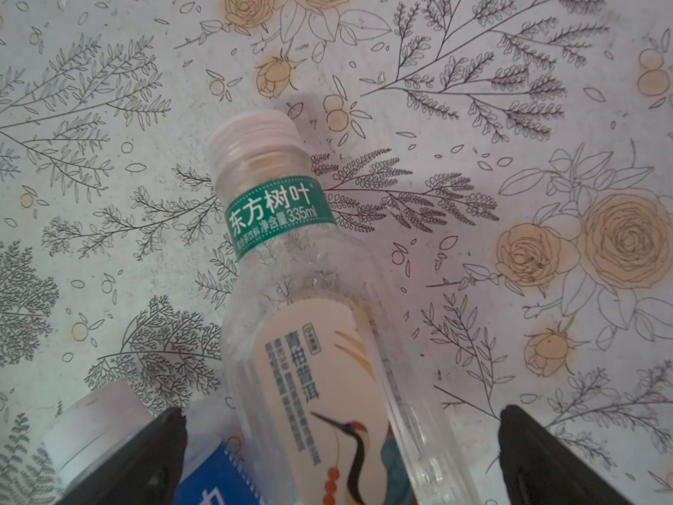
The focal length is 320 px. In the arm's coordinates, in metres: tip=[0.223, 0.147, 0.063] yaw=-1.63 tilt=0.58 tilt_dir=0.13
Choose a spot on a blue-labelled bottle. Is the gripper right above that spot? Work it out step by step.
Blue-labelled bottle: pixel (217, 501)
Going straight down, the gripper lands at: (339, 427)
Gap right in the image ≈ -0.044 m
Gap up in the image ≈ -0.032 m
Image right, in the arm's axes = (cos(yaw), sin(yaw)) = (cos(-1.63), sin(-1.63)) = (-0.059, -0.998)
Image up, in the arm's axes = (-sin(yaw), cos(yaw)) = (0.998, -0.059)
Move = gap right × image right + gap up × image up = -0.044 × (-0.059, -0.998) + (-0.032) × (0.998, -0.059) = (-0.029, 0.046) m
Goal = tip + move = (0.223, 0.147) + (-0.029, 0.046) = (0.194, 0.193) m
Distance to move = √((-0.029)² + 0.046²) = 0.054 m
Lined up (within 0.02 m)? 0.054 ≥ 0.02, so no
